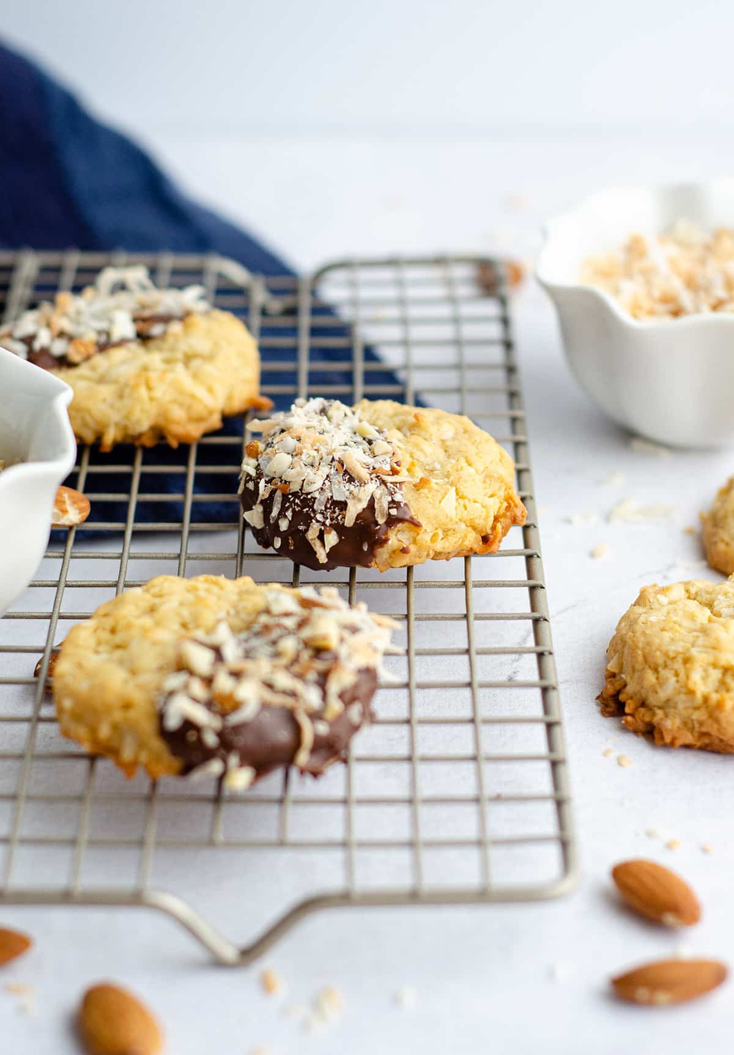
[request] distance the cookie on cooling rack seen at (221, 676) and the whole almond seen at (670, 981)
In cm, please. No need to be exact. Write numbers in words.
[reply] Eleven centimetres.
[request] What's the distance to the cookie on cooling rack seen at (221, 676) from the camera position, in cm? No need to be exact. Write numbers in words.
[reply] Thirty-five centimetres.
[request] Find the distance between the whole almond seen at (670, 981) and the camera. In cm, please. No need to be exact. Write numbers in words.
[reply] Thirty-four centimetres.
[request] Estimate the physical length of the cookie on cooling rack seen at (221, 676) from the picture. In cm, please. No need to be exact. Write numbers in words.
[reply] Seven centimetres.
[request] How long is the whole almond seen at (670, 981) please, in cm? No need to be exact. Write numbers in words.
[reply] Two centimetres.
